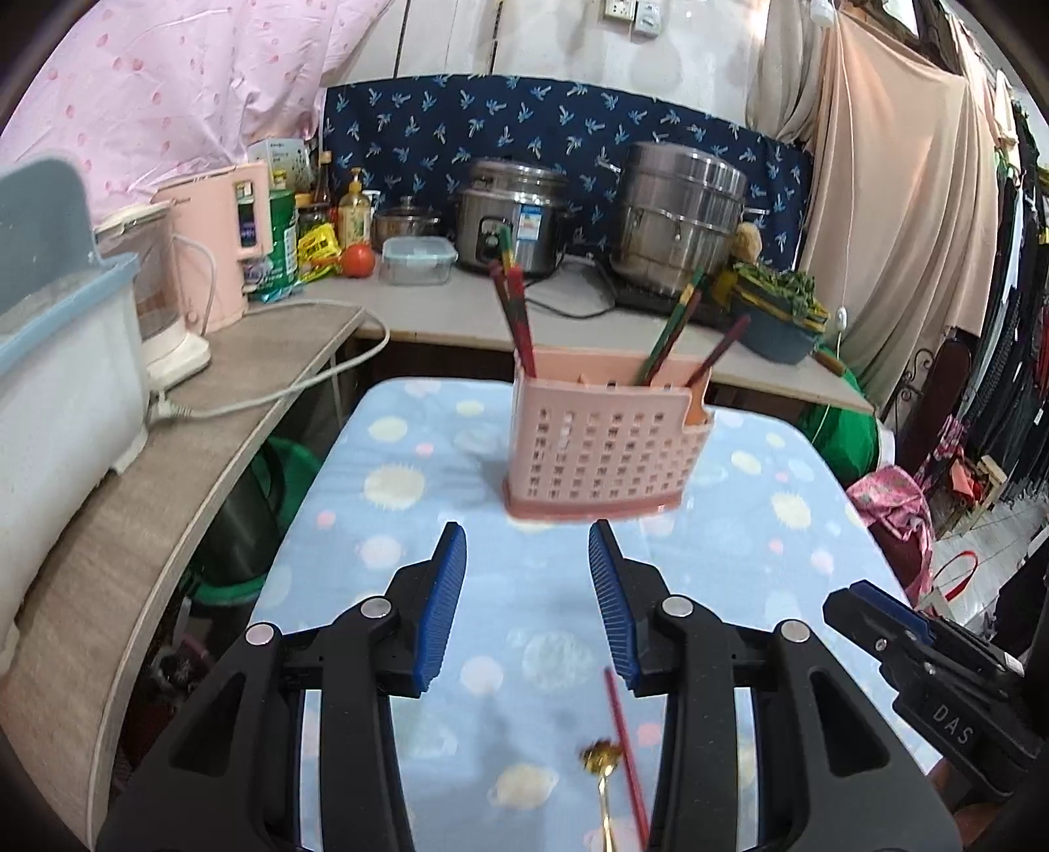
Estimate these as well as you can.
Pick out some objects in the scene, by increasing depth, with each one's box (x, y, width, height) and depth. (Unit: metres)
gold spoon: [580, 739, 43, 113], 0.188 m
pink plastic basket: [504, 348, 209, 172], 0.324 m
pink electric appliance: [153, 161, 120, 173], 0.398 m
green can: [252, 189, 46, 112], 0.604 m
stainless steel steamer pot: [600, 142, 147, 154], 0.657 m
clear plastic container: [380, 236, 78, 49], 0.707 m
red tomato: [340, 244, 36, 34], 0.736 m
silver rice cooker: [456, 159, 111, 118], 0.738 m
yellow snack packet: [297, 222, 44, 61], 0.754 m

